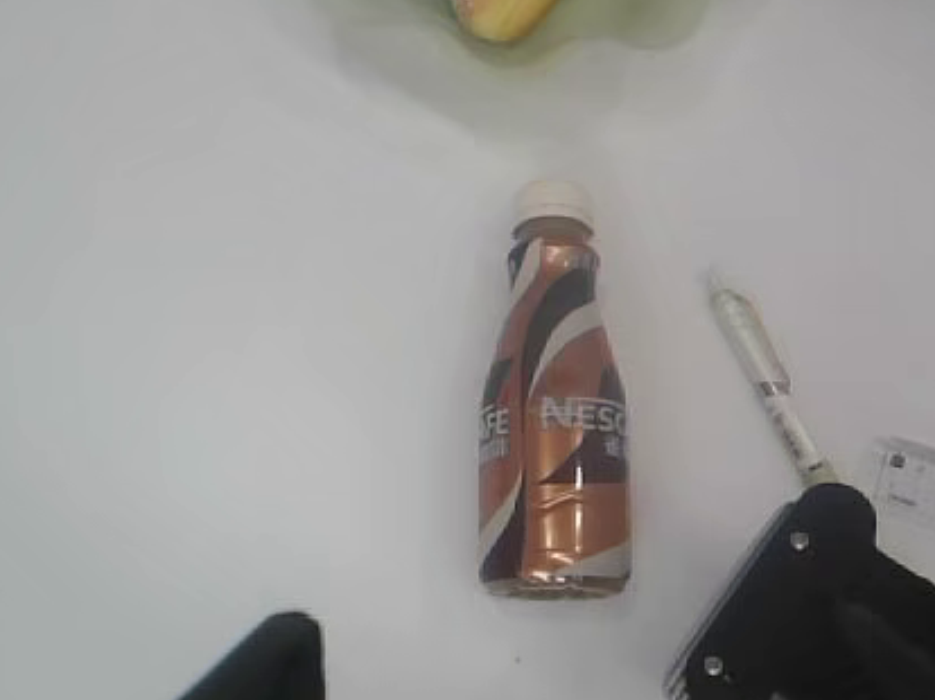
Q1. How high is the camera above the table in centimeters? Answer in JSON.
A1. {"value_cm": 45.1}

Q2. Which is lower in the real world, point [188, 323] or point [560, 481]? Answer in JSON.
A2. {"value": "point [188, 323]"}

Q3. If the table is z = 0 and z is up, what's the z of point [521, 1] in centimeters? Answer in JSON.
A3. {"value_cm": 3.7}

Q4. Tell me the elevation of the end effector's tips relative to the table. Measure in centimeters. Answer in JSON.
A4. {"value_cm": 32.8}

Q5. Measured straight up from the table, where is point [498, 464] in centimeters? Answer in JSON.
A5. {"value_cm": 4.7}

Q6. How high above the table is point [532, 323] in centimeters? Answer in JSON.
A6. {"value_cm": 4.5}

